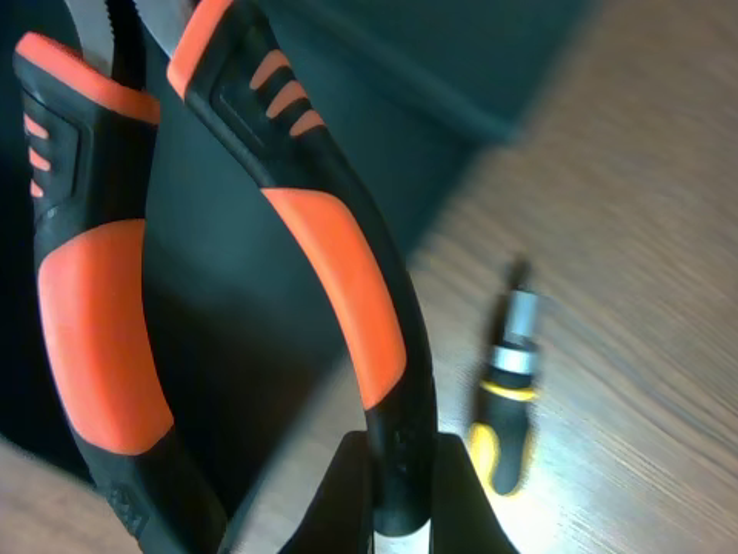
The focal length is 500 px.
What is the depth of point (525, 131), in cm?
21.7
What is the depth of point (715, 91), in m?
0.209
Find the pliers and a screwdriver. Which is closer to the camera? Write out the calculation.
Pliers: at (89, 110), depth ≈ 7.1 cm
Screwdriver: at (500, 437), depth ≈ 22.8 cm
Depths: 7.1 < 22.8
Closer to the camera: pliers
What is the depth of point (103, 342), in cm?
7.7
